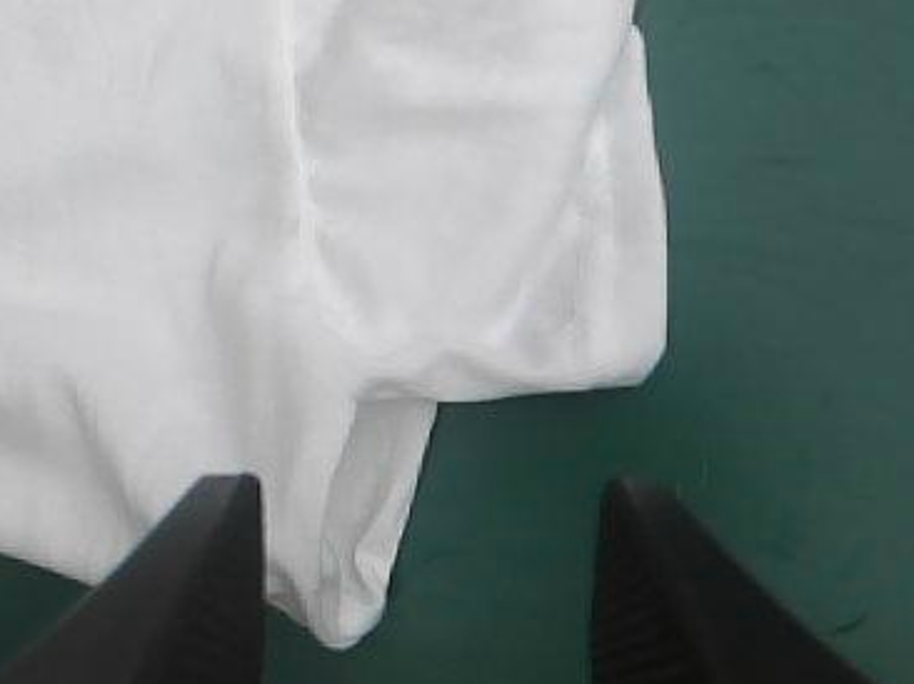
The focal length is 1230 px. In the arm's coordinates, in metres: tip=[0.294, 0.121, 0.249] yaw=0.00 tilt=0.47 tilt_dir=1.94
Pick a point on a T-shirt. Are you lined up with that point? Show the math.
T-shirt: pixel (131, 86)
Where the gripper would land: (546, 436)
Error right in the image ≈ -0.101 m
Error up in the image ≈ 0.081 m
Image right, in the arm's axes = (cos(yaw), sin(yaw)) = (cos(0.00), sin(0.00)) = (1.000, 0.000)
Image up, in the arm's axes = (-sin(yaw), cos(yaw)) = (0.000, 1.000)
Move = error right × image right + error up × image up = -0.101 × (1.000, 0.000) + 0.081 × (0.000, 1.000) = (-0.101, 0.081) m
Goal = tip + move = (0.294, 0.121) + (-0.101, 0.081) = (0.193, 0.202) m
Length of the move = √((-0.101)² + 0.081²) = 0.129 m
Lined up (within 0.02 m)? 0.129 ≥ 0.02, so no
